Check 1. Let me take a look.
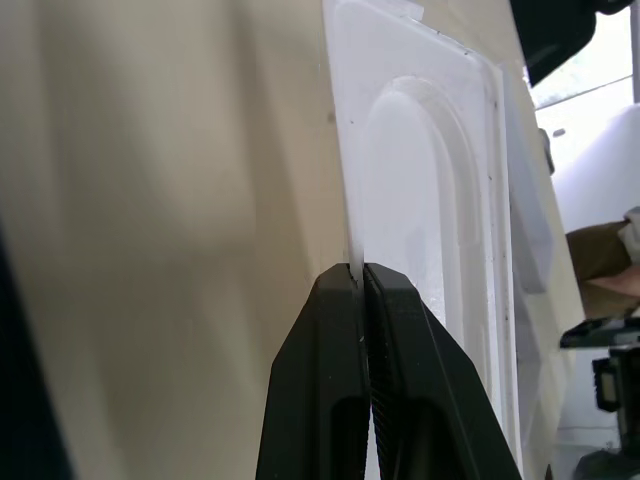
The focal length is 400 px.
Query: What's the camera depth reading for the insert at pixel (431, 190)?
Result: Approx. 0.153 m
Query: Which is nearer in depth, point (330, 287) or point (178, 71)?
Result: Point (330, 287)
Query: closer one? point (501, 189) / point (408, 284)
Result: Point (408, 284)
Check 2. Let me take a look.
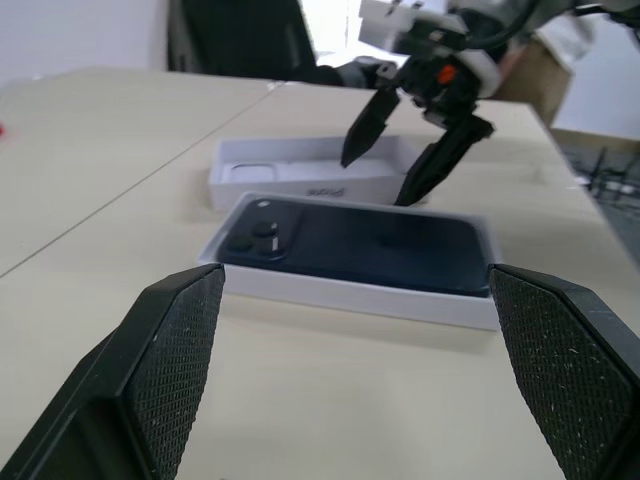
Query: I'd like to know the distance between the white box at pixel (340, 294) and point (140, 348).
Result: Approx. 0.157 m
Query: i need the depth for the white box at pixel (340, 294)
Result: Approx. 0.214 m
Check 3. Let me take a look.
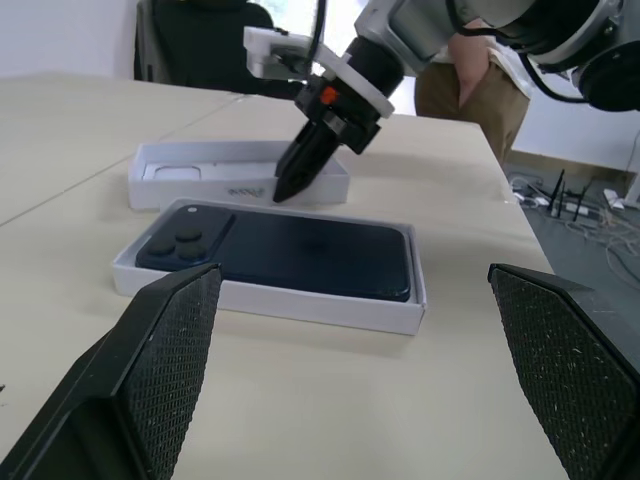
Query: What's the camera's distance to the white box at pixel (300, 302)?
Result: Approx. 0.211 m
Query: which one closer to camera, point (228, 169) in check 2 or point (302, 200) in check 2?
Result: Point (302, 200) in check 2
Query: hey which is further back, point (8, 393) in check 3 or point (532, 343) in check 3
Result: Point (8, 393) in check 3
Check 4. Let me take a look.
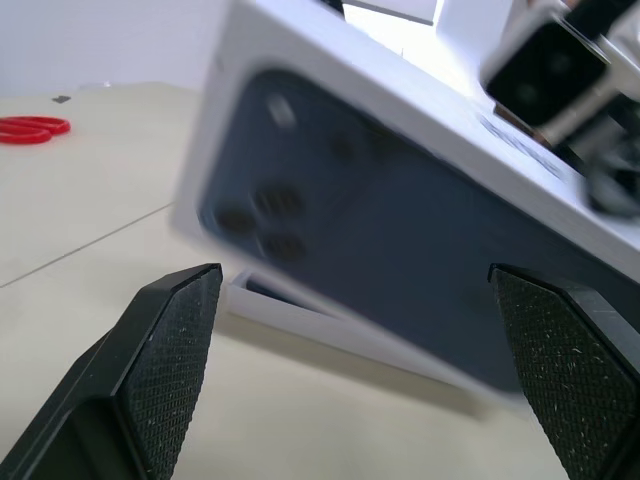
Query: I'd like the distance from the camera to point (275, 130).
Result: Approx. 0.107 m
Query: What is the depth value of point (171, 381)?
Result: Approx. 0.071 m
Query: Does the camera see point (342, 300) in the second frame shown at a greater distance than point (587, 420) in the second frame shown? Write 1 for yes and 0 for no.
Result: 1
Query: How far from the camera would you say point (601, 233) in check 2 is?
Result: Approx. 0.302 m
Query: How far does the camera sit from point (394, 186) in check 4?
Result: Approx. 0.109 m
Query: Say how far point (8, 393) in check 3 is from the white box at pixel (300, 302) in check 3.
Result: Approx. 0.136 m
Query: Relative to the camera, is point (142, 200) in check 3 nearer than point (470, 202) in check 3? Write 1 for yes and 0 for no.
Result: 1
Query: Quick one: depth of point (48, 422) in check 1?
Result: Approx. 0.082 m
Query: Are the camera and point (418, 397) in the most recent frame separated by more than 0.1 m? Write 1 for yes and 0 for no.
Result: 1
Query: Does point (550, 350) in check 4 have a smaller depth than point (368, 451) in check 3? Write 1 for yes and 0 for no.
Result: 1
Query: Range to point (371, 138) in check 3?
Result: Approx. 0.294 m
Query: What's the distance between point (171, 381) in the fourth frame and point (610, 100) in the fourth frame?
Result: Approx. 0.207 m
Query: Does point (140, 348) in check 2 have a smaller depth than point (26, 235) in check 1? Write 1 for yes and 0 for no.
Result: 1
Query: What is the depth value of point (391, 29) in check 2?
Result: Approx. 0.231 m
